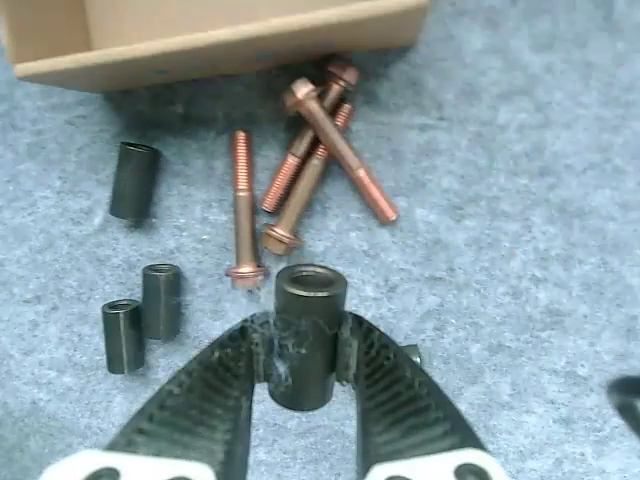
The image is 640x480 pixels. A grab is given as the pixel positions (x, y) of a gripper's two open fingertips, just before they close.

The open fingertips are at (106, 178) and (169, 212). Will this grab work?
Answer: Yes

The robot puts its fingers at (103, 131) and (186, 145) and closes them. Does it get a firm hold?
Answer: No

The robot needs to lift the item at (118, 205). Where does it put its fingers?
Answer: [[103, 169], [178, 192]]

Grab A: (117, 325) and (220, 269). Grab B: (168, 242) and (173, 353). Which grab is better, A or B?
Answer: B

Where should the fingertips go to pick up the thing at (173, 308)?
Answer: [[167, 235], [167, 358]]

